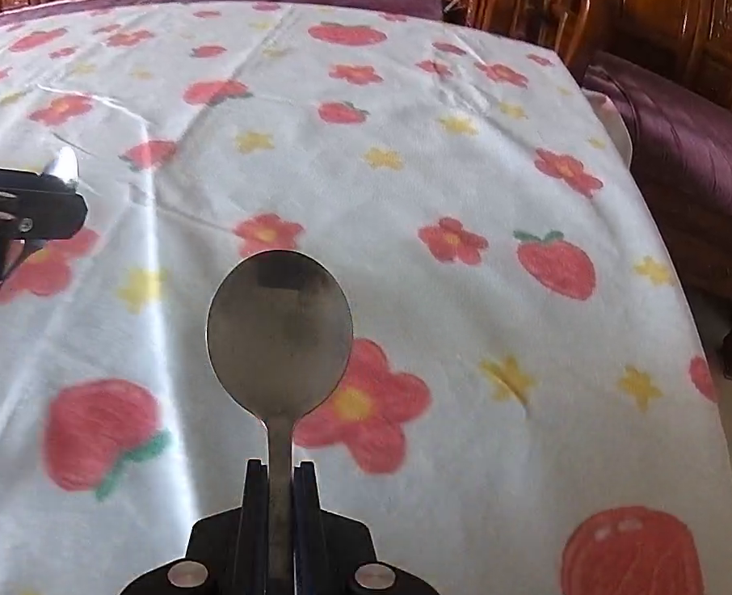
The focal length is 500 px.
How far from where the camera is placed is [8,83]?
36.8 centimetres

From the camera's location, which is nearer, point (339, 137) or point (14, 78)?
point (339, 137)

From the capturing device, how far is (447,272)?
240 mm

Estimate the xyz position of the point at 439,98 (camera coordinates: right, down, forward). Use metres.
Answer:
(0.063, -0.160, 0.376)

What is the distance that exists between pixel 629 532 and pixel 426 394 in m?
0.103

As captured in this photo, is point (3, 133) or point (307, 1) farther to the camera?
point (307, 1)

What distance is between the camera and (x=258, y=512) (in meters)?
0.093

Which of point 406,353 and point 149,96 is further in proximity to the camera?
point 149,96

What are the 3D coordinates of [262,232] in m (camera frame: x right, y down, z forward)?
(-0.051, -0.033, 0.242)

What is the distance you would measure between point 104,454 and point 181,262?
0.329 ft

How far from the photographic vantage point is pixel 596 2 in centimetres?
54.1

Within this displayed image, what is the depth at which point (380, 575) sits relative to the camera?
0.076 metres

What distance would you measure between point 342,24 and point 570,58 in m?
0.350

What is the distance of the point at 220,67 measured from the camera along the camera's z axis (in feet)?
1.258

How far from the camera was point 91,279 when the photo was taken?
20.9cm

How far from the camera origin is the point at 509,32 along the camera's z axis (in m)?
0.609

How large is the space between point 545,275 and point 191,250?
0.179m
